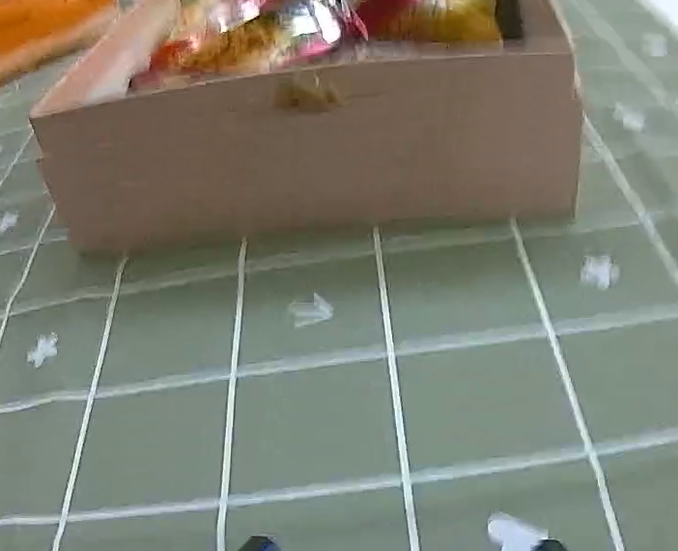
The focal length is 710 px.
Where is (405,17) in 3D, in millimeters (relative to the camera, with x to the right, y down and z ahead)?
(27, -114, 304)

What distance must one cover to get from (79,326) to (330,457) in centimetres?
11.8

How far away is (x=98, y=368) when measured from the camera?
23.6 cm

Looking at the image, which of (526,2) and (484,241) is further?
(526,2)

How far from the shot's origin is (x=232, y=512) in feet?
0.60

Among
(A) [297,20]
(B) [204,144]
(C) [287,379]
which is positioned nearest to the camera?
(C) [287,379]

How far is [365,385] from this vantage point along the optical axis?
211 millimetres

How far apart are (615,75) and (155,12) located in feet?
0.80

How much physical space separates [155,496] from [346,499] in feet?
0.18

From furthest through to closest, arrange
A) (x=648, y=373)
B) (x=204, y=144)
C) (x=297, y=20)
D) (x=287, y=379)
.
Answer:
(x=297, y=20)
(x=204, y=144)
(x=287, y=379)
(x=648, y=373)

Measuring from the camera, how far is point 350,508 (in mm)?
178

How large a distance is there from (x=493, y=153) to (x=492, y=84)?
2.5 centimetres

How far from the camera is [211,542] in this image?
0.18 metres

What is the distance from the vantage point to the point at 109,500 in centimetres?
19.2

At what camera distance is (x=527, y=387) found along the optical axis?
0.20 metres

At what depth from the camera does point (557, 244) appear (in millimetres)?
247

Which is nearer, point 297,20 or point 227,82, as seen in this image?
point 227,82

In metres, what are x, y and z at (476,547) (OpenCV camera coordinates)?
(0.033, 0.065, 0.163)

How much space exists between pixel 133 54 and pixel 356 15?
0.11 meters

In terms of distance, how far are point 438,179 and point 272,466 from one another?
4.57 inches

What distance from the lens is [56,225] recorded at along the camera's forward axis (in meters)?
0.31

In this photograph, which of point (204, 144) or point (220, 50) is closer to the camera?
point (204, 144)

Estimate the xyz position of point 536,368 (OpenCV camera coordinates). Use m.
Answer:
(0.058, 0.027, 0.204)
